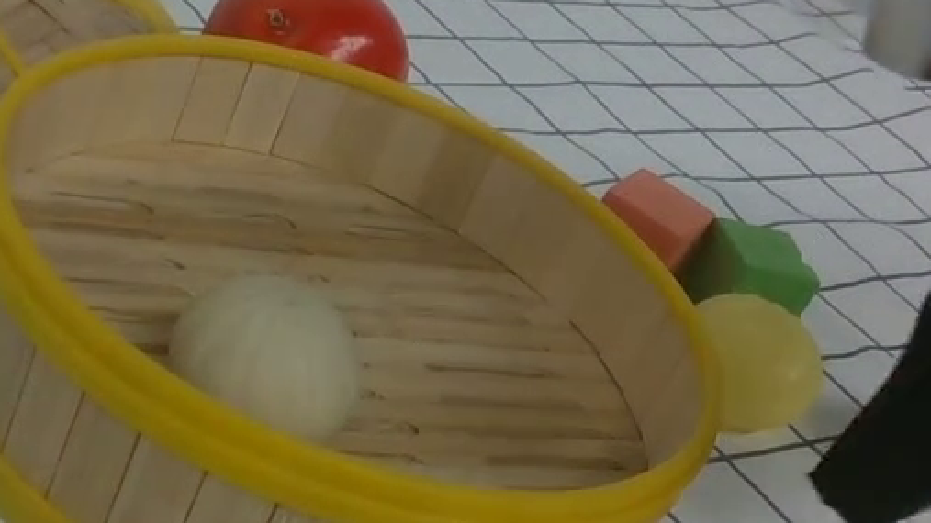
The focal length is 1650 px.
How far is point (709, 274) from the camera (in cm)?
61.4
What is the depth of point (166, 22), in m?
0.619
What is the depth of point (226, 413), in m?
0.381
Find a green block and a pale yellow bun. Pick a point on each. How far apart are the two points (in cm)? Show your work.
Green block: pixel (751, 267), depth ≈ 59.7 cm
Pale yellow bun: pixel (761, 362), depth ≈ 57.1 cm
Difference in the image plane ≈ 3.6 cm
Depth difference = 59.7 − 57.1 = 2.6 cm
Straight-line distance = √(difference in the image plane² + depth difference²) = √(3.6² + 2.6²) = 4.4 cm
